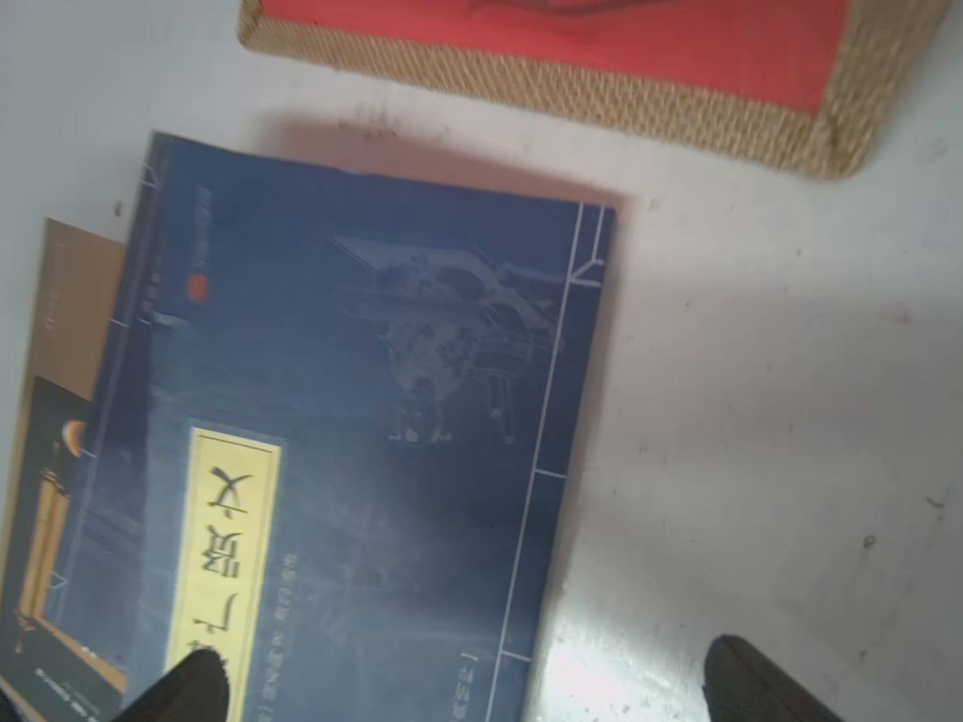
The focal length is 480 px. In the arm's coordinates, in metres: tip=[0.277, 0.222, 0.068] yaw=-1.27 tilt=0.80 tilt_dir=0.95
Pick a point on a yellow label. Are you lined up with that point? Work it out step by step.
Yellow label: pixel (234, 465)
Spot straight below the gripper: (508, 616)
Gap right in the image ≈ -0.078 m
Gap up in the image ≈ 0.037 m
Image right, in the arm's axes = (cos(yaw), sin(yaw)) = (cos(-1.27), sin(-1.27)) = (0.296, -0.955)
Image up, in the arm's axes = (-sin(yaw), cos(yaw)) = (0.955, 0.296)
Move = gap right · image right + gap up · image up = -0.078 · (0.296, -0.955) + 0.037 · (0.955, 0.296) = (0.012, 0.085) m
New position = tip + move = (0.277, 0.222) + (0.012, 0.085) = (0.289, 0.307) m
Distance to move = √(0.012² + 0.085²) = 0.086 m
Lined up (within 0.02 m)? 0.086 ≥ 0.02, so no
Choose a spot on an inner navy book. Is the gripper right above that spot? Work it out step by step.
Inner navy book: pixel (320, 486)
Spot straight below the gripper: (508, 616)
Gap right in the image ≈ -0.050 m
Gap up in the image ≈ 0.031 m
Image right, in the arm's axes = (cos(yaw), sin(yaw)) = (cos(-1.27), sin(-1.27)) = (0.296, -0.955)
Image up, in the arm's axes = (-sin(yaw), cos(yaw)) = (0.955, 0.296)
Move = gap right · image right + gap up · image up = -0.050 · (0.296, -0.955) + 0.031 · (0.955, 0.296) = (0.015, 0.057) m
New position = tip + move = (0.277, 0.222) + (0.015, 0.057) = (0.292, 0.279) m
Distance to move = √(0.015² + 0.057²) = 0.059 m
Lined up (within 0.02 m)? 0.059 ≥ 0.02, so no
